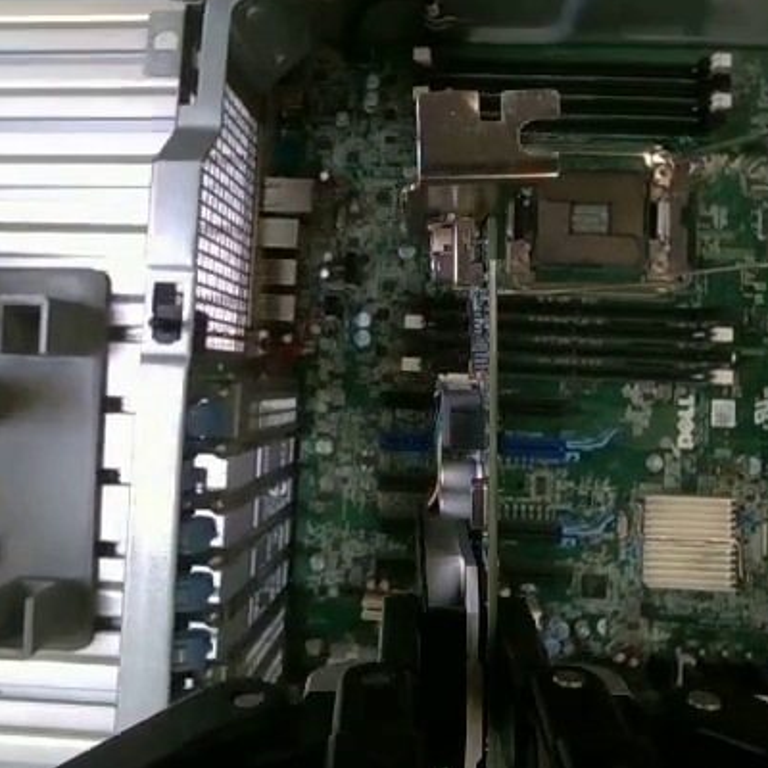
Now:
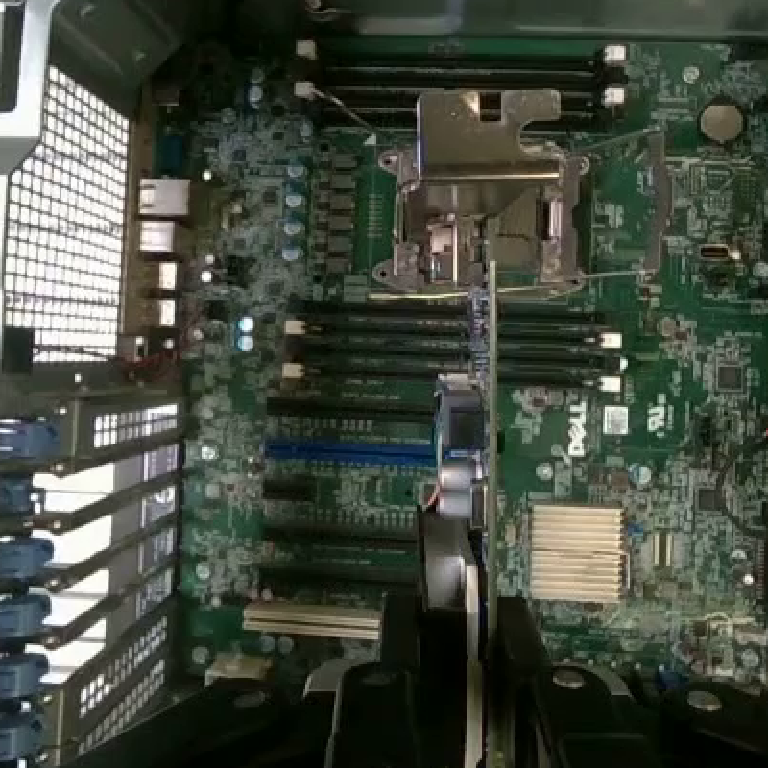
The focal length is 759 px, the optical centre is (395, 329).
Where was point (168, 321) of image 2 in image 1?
[287, 316]
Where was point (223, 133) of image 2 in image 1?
[337, 136]
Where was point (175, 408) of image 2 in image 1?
[294, 401]
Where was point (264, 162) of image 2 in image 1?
[377, 164]
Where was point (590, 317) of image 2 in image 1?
[697, 313]
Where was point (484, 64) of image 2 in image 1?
[591, 71]
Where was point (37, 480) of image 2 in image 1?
[199, 461]
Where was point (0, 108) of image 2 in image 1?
[182, 100]
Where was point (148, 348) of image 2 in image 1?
[270, 342]
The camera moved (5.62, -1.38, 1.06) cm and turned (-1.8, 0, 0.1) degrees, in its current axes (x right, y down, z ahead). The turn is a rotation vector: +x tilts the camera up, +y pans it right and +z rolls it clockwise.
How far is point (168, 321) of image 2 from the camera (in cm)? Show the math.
Same point in image 1: (287, 316)
Lens distortion: small
Corrected for the turn = (287, 316) rotated by (1.8, 0, -0.1) degrees = (287, 292)
Shift in x = 287 - 168 = 119 px
Pixels from centre = 287 - 395 = -108 px
Depth = (focal length * move right - pixels from centre * move ahead) / shift = (759 * 5.62 - (-108) * 1.06) / 119 = (4265.58 - (-114.48)) / 119 = 4380.06 / 119 = 36.8 cm
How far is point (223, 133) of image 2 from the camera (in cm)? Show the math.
Same point in image 1: (337, 136)
Lens distortion: small
Corrected for the turn = (337, 136) rotated by (1.8, 0, -0.1) degrees = (336, 111)
Shift in x = 336 - 223 = 113 px
Pixels from centre = 336 - 395 = -59 px
Depth = (focal length * move right - pixels from centre * move ahead) / shift = (759 * 5.62 - (-59) * 1.06) / 113 = (4265.58 - (-62.54)) / 113 = 4328.12 / 113 = 38.3 cm
